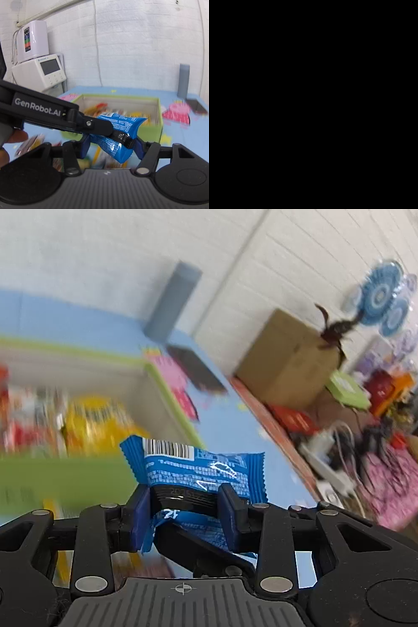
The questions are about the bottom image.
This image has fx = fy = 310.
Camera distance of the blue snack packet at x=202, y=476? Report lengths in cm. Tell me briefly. From the viewpoint of this photo, the blue snack packet at x=202, y=476 is 16.0 centimetres away.
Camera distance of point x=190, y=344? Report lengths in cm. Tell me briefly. From the viewpoint of this photo, point x=190, y=344 is 76.4 centimetres away.
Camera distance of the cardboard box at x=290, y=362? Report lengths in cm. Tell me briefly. From the viewpoint of this photo, the cardboard box at x=290, y=362 is 86.8 centimetres away.
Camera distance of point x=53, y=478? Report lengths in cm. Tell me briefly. From the viewpoint of this photo, point x=53, y=478 is 21.6 centimetres away.
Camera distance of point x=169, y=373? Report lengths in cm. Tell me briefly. From the viewpoint of this photo, point x=169, y=373 is 59.8 centimetres away.
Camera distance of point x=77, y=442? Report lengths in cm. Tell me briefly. From the viewpoint of this photo, point x=77, y=442 is 29.5 centimetres away.
